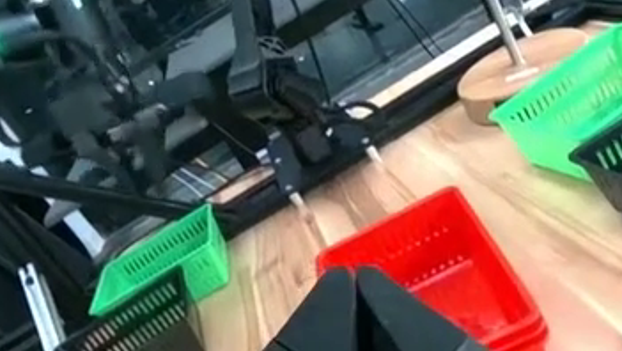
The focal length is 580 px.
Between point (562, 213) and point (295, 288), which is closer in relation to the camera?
point (562, 213)

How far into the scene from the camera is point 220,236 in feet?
2.17

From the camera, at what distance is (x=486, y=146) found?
0.57 m

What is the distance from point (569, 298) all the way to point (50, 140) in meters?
0.46

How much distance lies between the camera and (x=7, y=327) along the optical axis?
2676 millimetres

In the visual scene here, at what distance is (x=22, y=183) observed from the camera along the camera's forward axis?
63.9 cm

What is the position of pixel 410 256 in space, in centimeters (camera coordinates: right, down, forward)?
(7.3, 5.9, 41.9)

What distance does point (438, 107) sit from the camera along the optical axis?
0.70 metres

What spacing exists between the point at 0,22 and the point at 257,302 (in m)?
0.33

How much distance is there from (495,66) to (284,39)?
1.551 feet

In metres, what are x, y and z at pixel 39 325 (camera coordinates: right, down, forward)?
(-0.307, 0.169, 0.632)

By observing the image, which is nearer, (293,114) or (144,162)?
(144,162)

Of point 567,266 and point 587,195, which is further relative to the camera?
point 587,195

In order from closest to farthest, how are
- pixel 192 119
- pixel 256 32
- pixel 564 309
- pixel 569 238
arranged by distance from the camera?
pixel 564 309 → pixel 569 238 → pixel 256 32 → pixel 192 119

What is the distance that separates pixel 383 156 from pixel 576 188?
0.858 feet

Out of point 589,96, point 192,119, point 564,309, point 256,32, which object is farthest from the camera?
point 192,119

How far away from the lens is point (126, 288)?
66.4 cm

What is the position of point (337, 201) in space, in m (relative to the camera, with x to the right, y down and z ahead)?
(0.030, 0.029, 0.642)

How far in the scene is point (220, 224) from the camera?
2.288ft

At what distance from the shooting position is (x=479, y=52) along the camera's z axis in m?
0.74

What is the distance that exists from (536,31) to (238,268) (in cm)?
46.0

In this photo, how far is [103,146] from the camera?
539mm

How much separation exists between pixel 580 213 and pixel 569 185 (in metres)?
0.04
